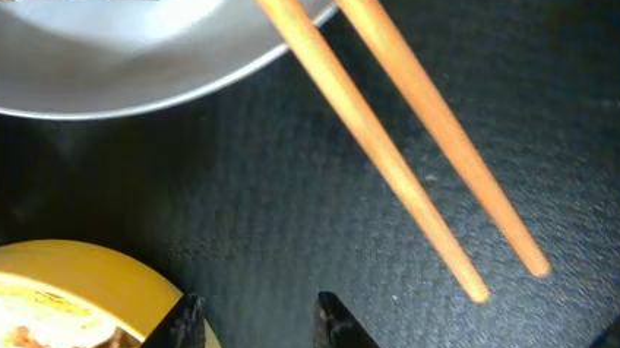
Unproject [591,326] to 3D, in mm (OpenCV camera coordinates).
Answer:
(84, 46, 153)

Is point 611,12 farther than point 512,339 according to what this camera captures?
No

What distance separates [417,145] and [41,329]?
12.2cm

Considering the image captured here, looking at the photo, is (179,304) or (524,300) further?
(524,300)

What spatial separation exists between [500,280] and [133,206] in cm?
11.2

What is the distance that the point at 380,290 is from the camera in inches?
5.83

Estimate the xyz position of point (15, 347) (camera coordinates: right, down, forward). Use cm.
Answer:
(-8.9, 5.3, 13.7)

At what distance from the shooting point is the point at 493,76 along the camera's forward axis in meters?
0.134

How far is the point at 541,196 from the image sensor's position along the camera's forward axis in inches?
5.63

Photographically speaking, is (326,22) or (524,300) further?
(524,300)

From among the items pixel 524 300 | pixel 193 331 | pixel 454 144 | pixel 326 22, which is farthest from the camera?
pixel 524 300

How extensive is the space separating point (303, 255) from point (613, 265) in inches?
3.57

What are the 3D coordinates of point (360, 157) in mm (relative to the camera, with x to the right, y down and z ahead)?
(14, -5, 138)

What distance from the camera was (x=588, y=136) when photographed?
139 mm

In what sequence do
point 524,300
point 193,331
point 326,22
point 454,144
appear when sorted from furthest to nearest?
point 524,300 > point 326,22 > point 454,144 > point 193,331

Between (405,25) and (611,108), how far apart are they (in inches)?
2.42

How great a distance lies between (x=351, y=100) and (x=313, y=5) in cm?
2.4

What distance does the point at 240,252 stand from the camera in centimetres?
14.4

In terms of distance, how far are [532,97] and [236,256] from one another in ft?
0.315

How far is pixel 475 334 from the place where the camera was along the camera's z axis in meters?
0.152

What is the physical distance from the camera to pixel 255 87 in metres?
0.132

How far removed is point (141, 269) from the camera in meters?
0.137

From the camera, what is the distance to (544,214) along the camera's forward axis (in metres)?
0.144
